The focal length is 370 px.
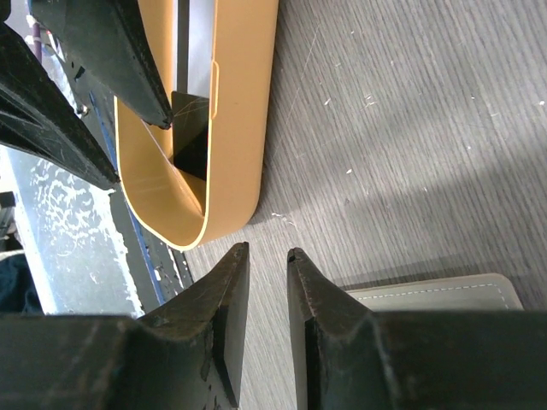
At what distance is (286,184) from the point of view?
205 millimetres

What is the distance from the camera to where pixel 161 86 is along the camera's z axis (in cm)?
16.9

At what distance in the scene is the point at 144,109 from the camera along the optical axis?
0.582 ft

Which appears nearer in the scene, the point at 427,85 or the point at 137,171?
the point at 427,85

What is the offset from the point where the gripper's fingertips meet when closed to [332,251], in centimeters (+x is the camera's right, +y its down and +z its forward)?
(3.3, 0.4, 4.4)

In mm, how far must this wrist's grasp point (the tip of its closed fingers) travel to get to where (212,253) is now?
130

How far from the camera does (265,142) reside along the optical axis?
0.687 feet

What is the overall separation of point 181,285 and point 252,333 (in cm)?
8.9

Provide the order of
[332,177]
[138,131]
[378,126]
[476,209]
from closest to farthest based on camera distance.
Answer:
[476,209]
[378,126]
[332,177]
[138,131]

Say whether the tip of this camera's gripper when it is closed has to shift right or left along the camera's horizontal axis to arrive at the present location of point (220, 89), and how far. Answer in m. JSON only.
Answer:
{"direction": "left", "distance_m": 0.022}

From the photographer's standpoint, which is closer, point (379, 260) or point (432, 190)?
point (432, 190)

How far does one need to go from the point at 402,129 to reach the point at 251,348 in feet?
0.606

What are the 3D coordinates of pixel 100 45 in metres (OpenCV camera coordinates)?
(-0.074, -0.068, 0.157)

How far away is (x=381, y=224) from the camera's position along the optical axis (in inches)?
6.67

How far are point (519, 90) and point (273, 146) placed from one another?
4.62 inches

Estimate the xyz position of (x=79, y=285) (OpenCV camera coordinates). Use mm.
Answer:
(-266, 111, 502)

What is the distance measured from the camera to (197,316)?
3.09 inches

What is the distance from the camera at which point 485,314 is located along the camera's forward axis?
3.5 cm

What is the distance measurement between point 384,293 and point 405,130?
0.070m

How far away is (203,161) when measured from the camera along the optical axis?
245 millimetres

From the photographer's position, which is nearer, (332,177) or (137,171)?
(332,177)

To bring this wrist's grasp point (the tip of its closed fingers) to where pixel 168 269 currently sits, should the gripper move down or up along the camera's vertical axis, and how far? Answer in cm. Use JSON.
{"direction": "down", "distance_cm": 3.6}

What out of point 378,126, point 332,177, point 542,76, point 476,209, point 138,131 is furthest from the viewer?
point 138,131

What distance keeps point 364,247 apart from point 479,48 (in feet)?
0.310

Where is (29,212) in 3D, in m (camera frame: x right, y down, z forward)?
(-0.404, 0.012, 0.608)

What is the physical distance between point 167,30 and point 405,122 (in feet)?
0.565

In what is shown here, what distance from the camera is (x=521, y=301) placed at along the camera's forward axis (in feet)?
0.444
